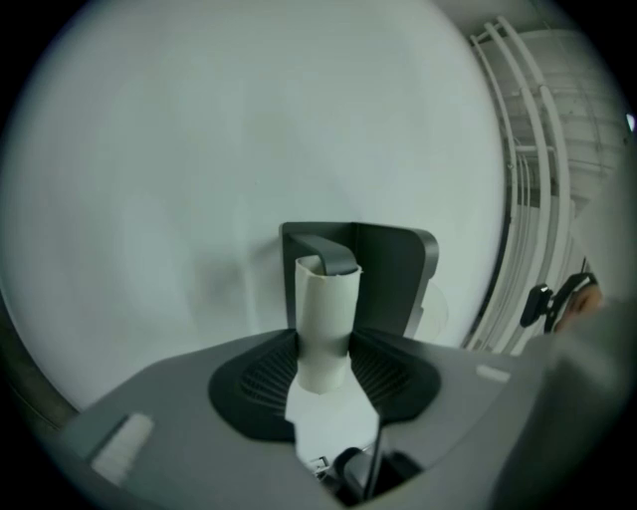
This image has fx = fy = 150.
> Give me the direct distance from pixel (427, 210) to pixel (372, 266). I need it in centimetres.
15.2 centimetres
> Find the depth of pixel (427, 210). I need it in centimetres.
19.6 centimetres
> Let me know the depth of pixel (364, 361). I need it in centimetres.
7.7 centimetres
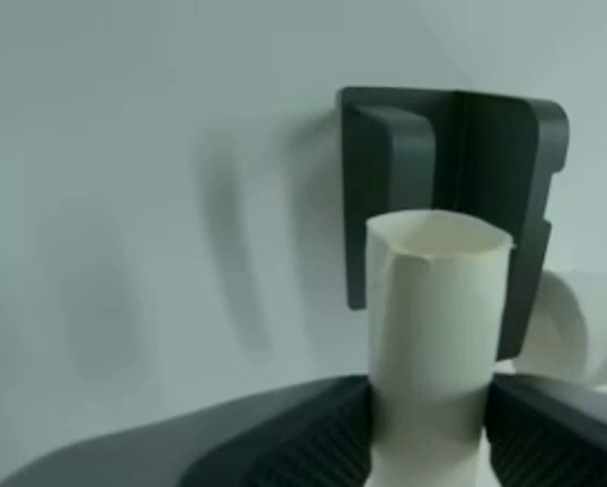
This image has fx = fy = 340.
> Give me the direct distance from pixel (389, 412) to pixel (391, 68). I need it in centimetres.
18.3 centimetres
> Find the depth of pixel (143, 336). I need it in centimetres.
26.0 centimetres
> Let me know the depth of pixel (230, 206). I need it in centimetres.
22.1 centimetres
